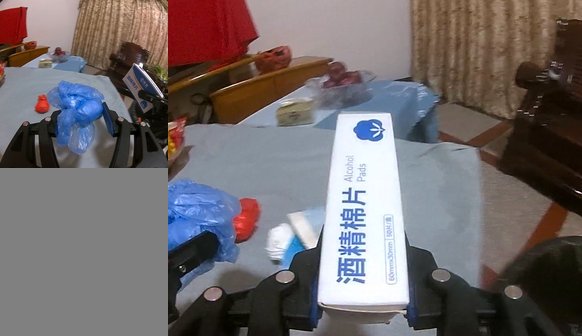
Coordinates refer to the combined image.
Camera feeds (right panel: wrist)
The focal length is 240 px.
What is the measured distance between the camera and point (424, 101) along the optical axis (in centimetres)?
101.9

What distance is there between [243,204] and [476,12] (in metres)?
2.249

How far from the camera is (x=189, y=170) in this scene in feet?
1.793

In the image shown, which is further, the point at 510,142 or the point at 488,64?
the point at 488,64

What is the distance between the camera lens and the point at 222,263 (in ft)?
0.999

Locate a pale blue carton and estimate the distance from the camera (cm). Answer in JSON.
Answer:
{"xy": [306, 228], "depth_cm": 30.3}

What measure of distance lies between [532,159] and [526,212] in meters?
0.285

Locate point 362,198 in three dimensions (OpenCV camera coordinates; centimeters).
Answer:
(-0.5, 1.2, 9.6)

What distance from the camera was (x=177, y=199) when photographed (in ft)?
0.459

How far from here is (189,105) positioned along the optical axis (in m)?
1.287

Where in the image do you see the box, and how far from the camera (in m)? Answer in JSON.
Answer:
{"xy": [363, 214], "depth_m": 0.091}

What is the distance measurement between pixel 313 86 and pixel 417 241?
2.291ft

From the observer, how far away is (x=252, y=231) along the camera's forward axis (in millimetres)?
351

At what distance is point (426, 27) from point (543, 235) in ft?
7.187

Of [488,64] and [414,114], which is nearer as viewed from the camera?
[414,114]

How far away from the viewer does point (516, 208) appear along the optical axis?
103.8 centimetres

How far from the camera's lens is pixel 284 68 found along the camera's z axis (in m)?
1.354

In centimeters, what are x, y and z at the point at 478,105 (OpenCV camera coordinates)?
(98.4, -59.0, 212.7)

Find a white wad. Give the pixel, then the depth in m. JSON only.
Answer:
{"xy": [278, 240], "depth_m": 0.302}

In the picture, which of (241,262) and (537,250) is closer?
(537,250)
